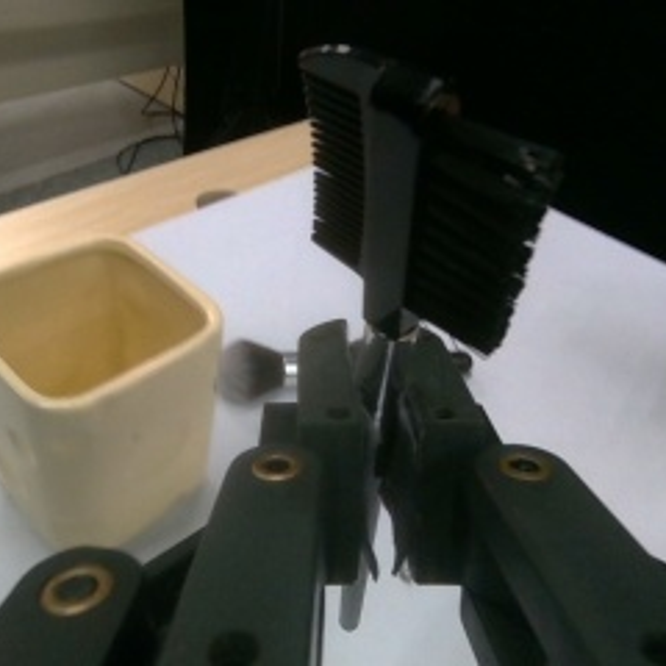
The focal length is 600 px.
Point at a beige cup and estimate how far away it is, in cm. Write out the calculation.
Pixel: (84, 331)
Edges: (62, 254), (145, 524)
Size in pixels = sqrt((145 - 62)^2 + (524 - 254)^2) = 282 px
Real size: about 12.2 cm
Depth = focal length * real size / size in pixels = 600 * 12.2 / 282 = 26.0 cm
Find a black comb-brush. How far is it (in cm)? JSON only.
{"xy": [437, 187], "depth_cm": 8.0}
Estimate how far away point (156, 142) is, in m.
2.001
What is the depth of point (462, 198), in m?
0.079
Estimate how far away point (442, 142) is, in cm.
7.7
